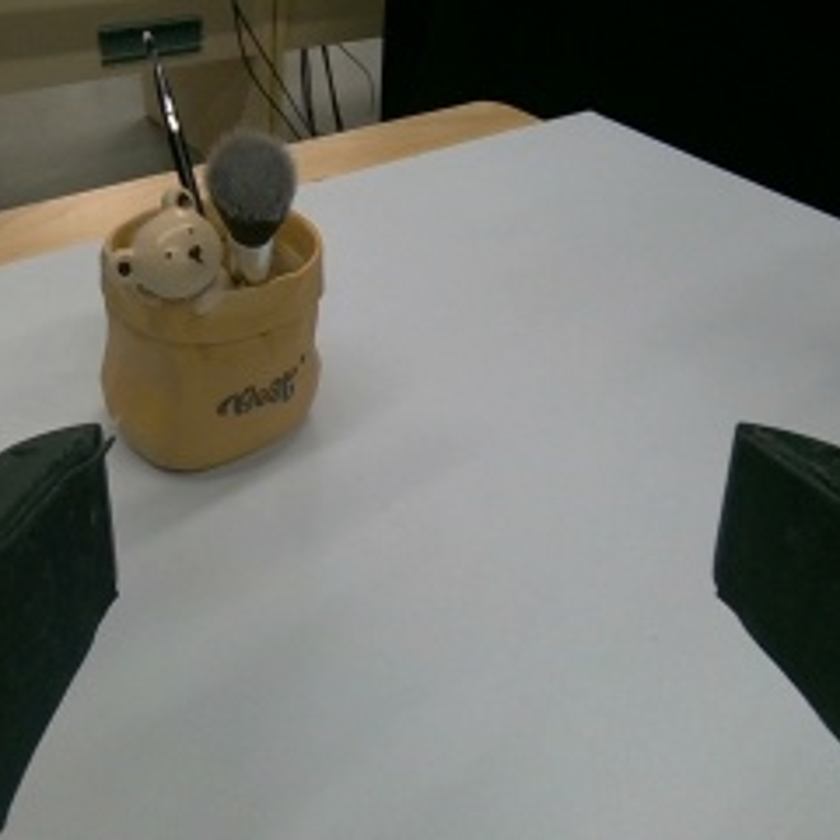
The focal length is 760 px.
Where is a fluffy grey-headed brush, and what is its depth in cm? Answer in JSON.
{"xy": [250, 166], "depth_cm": 19.5}
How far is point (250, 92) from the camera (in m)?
1.678
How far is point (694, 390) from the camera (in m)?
0.355
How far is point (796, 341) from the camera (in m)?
0.392
